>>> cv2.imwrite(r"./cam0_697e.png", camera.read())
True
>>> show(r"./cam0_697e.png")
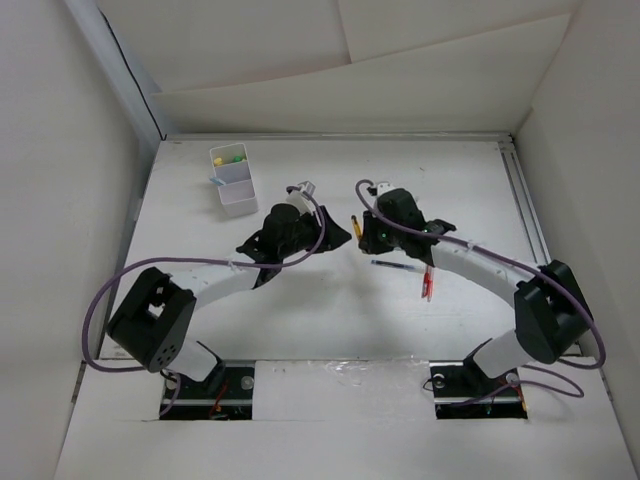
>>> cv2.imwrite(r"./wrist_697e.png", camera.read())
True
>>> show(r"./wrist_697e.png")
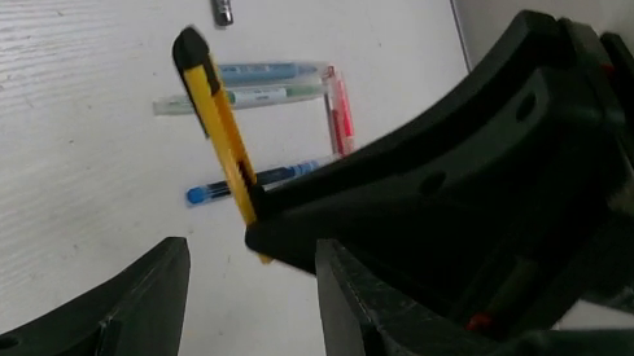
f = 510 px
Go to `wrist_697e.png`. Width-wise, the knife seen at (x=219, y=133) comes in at 1.2 centimeters.
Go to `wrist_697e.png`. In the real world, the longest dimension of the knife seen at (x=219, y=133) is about 7.3 centimeters.
